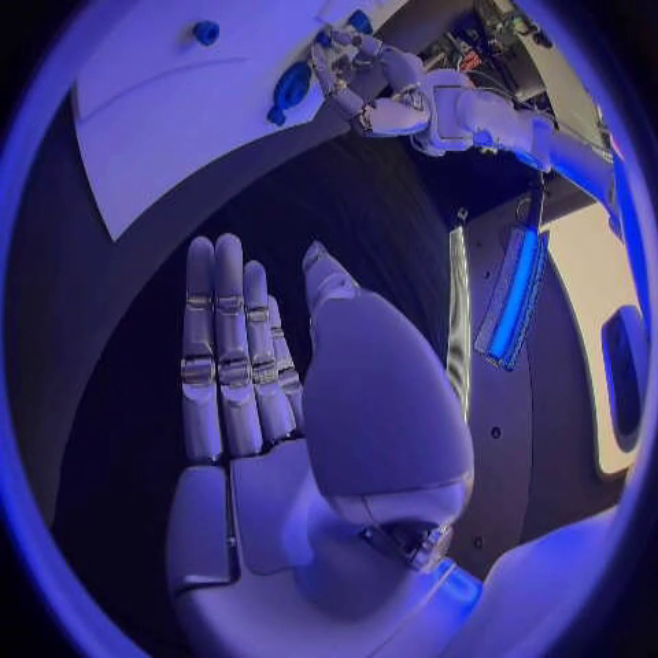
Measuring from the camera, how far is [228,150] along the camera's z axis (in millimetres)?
177

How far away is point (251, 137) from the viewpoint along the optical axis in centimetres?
19.7
